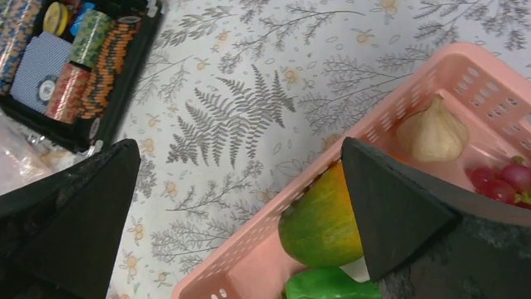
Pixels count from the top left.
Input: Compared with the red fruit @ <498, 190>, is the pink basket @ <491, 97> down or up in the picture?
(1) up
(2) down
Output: 1
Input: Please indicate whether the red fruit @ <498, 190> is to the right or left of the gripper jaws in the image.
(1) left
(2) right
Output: 2
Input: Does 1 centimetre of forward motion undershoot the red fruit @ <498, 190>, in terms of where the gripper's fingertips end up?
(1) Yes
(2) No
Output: 1
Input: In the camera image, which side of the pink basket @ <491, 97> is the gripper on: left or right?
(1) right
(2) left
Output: 2
